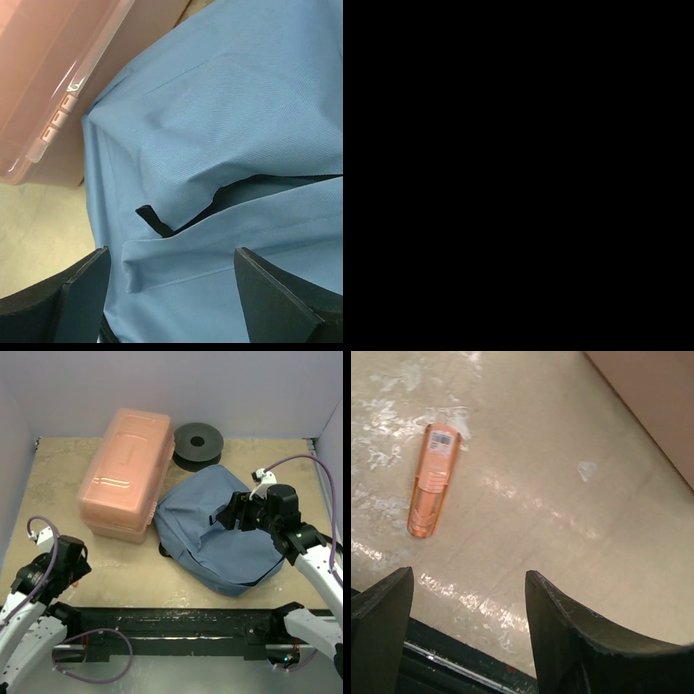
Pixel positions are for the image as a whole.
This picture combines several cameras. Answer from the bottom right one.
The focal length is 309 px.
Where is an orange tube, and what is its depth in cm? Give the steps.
Position in the image: (431, 479)
Edges: (417, 537), (446, 424)
Size in the image = √((446 − 417)² + (537 − 424)²) = 117 px
Actual size ≈ 8.5 cm
Depth = focal length × actual size / size in the image = 309 × 8.5 / 117 = 22.4 cm
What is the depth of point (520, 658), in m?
0.277
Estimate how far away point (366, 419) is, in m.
0.224
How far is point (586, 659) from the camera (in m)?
0.062
